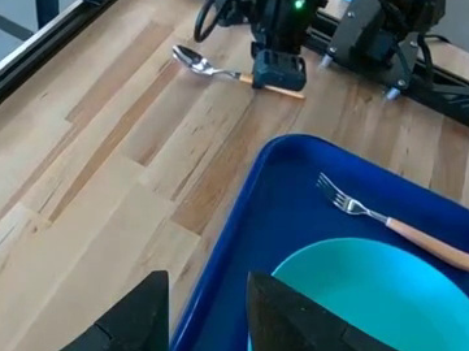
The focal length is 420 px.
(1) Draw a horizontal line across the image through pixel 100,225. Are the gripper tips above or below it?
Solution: The gripper tips appear below pixel 100,225 in the image.
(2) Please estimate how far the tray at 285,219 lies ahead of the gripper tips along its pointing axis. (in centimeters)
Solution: That'd be 35.0 centimeters.
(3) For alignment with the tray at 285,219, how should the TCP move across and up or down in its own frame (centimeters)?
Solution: It's 11.3 centimeters to the right and 10.8 centimeters down.
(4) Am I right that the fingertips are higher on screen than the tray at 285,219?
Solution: No.
